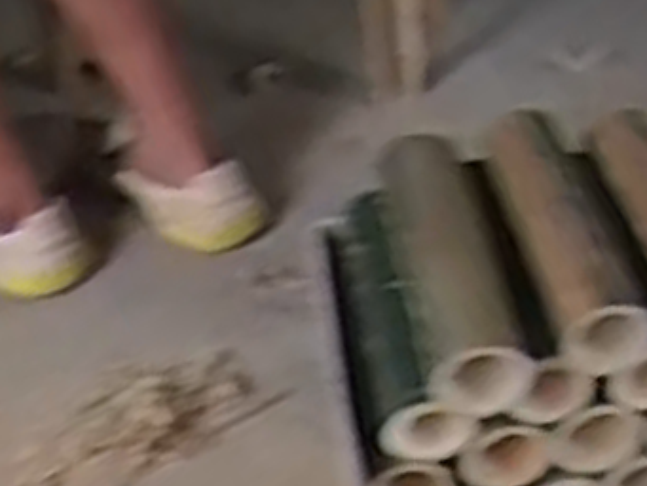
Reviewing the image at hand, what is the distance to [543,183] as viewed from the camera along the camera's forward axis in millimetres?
1070

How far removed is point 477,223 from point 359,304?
12.7 cm

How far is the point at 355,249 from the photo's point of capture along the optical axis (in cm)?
114.8

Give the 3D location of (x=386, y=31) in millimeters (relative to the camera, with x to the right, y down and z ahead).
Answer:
(74, -249, 1680)

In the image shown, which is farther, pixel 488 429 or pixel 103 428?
pixel 103 428

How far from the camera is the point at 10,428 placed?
1.321 meters

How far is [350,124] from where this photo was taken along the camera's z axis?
1672 millimetres

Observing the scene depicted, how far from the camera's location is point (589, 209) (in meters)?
1.049

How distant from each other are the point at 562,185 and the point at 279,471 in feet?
1.059

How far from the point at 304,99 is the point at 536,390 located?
31.17 inches

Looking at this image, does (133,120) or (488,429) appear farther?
(133,120)

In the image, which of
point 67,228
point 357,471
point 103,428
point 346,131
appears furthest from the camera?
point 346,131

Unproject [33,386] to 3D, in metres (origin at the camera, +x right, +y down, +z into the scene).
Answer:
(-0.264, 0.131, 1.343)

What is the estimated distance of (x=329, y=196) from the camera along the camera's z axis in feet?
4.853

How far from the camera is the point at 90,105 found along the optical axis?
1653 millimetres

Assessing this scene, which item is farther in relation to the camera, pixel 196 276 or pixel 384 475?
pixel 196 276

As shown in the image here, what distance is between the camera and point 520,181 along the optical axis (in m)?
1.075

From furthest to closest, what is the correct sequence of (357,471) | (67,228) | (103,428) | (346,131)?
(346,131)
(67,228)
(103,428)
(357,471)

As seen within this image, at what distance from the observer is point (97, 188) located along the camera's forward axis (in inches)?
61.18

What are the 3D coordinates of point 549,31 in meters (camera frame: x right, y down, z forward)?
(0.268, -0.252, 1.679)

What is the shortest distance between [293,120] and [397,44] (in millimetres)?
153

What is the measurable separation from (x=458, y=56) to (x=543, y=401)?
77.6 cm

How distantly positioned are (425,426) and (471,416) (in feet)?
0.110
